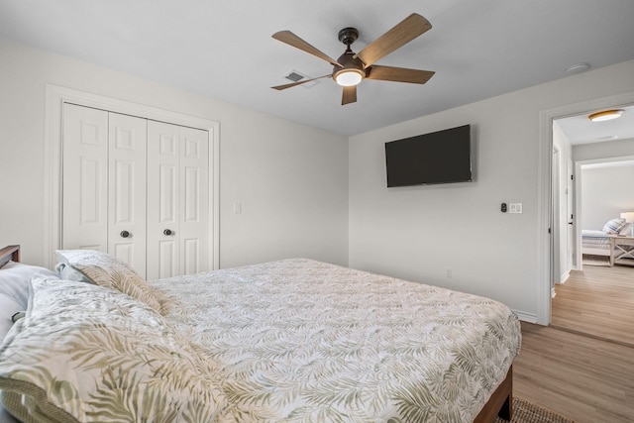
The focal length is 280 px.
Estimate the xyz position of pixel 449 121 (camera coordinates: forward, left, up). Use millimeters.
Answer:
(3562, -1671, 1139)

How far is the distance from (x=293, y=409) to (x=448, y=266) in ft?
11.0

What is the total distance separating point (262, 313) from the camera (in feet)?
4.81

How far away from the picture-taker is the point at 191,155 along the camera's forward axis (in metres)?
3.07

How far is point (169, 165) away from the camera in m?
2.92

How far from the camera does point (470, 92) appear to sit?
3.06 meters

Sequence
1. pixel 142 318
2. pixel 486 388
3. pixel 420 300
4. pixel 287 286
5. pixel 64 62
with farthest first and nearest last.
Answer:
pixel 64 62, pixel 287 286, pixel 420 300, pixel 486 388, pixel 142 318

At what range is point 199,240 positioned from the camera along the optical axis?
10.2 feet

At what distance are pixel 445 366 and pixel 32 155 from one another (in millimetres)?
3132

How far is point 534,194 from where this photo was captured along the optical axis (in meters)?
2.94

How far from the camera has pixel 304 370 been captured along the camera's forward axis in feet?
3.14

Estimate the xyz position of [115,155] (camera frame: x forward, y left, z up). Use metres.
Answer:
(2.61, 1.87, 0.52)

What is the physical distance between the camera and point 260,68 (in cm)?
255

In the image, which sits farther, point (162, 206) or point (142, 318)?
point (162, 206)

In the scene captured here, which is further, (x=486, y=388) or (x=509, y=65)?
(x=509, y=65)

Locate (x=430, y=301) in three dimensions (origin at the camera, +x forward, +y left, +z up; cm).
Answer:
(162, -65, -52)

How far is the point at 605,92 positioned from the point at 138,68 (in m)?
4.23

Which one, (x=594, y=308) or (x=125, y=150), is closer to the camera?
(x=125, y=150)

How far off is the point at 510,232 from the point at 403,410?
3005 mm

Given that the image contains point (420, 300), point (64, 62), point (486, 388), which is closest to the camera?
point (486, 388)

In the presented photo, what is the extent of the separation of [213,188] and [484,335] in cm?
285

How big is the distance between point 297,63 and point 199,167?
1540 millimetres

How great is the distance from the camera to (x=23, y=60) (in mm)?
2199
